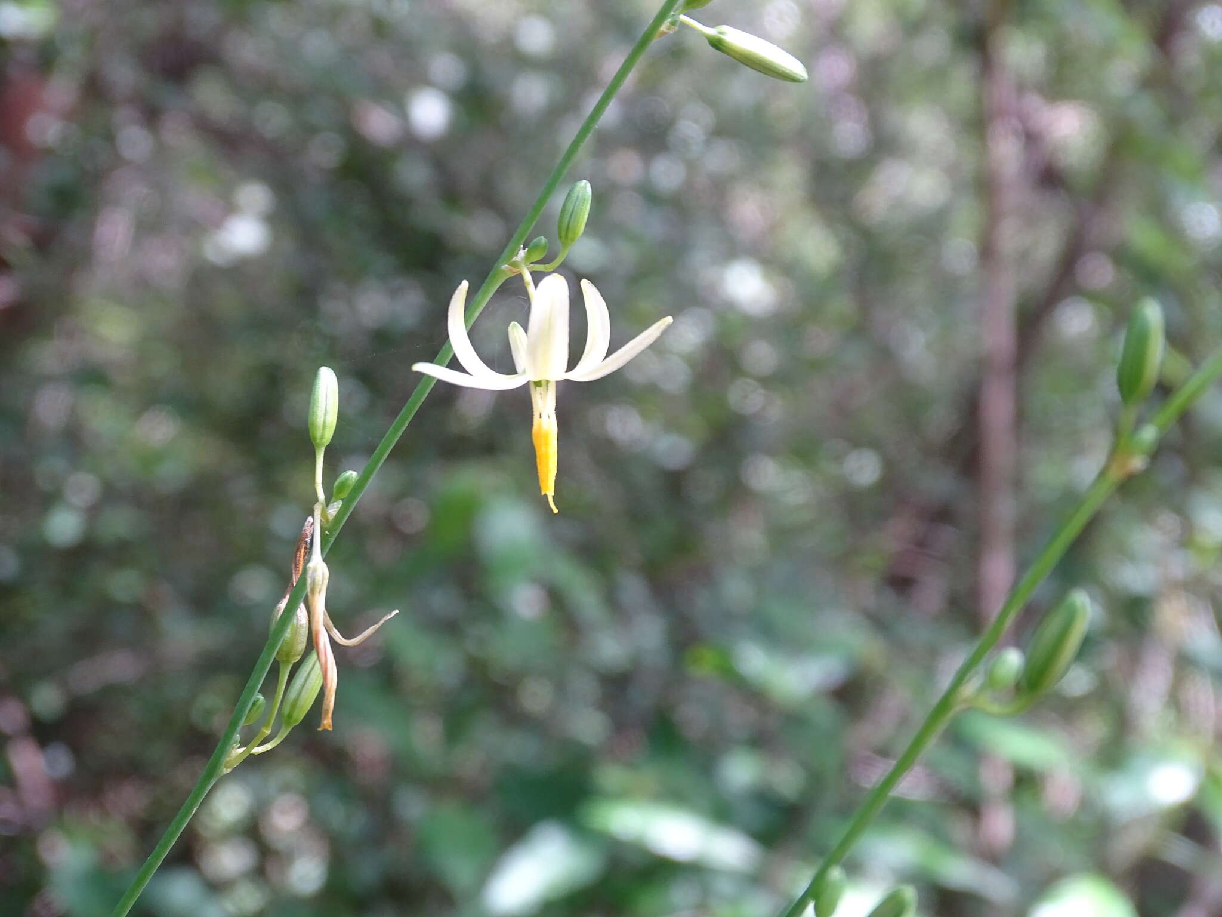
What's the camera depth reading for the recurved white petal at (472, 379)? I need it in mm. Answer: 138 mm
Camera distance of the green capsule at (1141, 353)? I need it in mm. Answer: 123 mm
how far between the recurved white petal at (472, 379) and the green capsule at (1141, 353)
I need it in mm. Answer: 52 mm
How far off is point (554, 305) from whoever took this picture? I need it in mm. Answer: 136 mm
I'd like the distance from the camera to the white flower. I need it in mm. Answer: 139 mm
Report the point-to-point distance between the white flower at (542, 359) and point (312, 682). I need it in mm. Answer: 32 mm
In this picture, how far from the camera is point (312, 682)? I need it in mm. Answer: 130 mm
